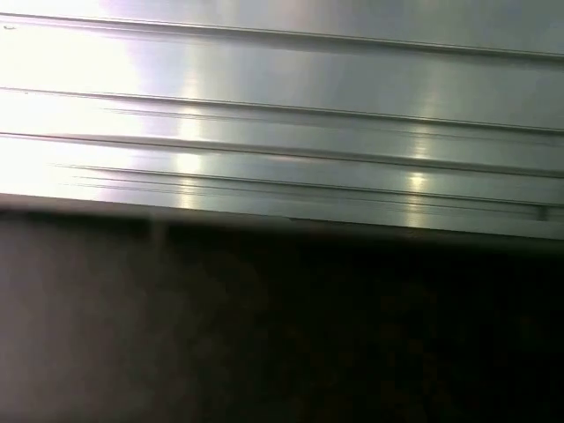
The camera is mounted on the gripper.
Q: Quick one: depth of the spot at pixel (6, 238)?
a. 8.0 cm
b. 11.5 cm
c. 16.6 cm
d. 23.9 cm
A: c
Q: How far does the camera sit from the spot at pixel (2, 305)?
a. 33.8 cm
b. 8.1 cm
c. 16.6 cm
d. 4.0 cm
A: c
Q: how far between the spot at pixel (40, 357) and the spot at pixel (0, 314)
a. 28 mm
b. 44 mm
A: a
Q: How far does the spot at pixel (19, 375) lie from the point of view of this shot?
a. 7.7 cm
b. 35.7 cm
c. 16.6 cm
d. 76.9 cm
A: c
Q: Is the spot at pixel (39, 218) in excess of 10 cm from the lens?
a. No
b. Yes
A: b
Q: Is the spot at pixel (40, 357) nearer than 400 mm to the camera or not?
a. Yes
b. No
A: a
